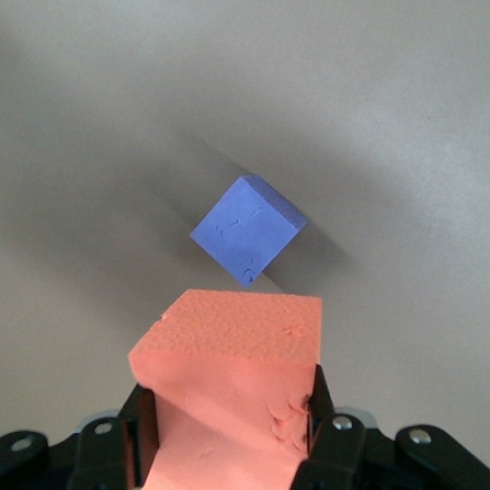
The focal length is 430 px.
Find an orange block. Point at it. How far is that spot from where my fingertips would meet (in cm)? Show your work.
Where the fingertips would meet: at (234, 383), depth: about 16.4 cm
Orange block: at (229, 359), depth: about 12.7 cm
Forward = object depth - fingertip depth = 12.7 - 16.4 = -3.7 cm
Right of the fingertips: about 0.1 cm
Down from the fingertips: about -2.1 cm
Total distance = sqrt(forward^2 + right^2 + down^2) = sqrt((-3.7)^2 + 0.1^2 + (-2.1)^2) = 4.3 cm
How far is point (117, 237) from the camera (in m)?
0.409
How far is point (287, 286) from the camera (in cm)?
37.8
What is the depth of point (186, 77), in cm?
37.1
